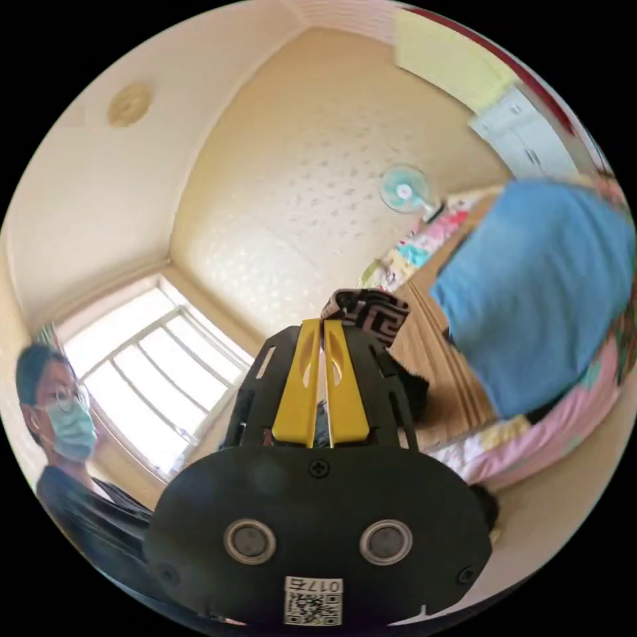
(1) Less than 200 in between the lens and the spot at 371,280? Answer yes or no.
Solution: yes
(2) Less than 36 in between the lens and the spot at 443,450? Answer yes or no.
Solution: yes
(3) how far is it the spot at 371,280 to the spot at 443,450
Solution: Close to 1875 mm.
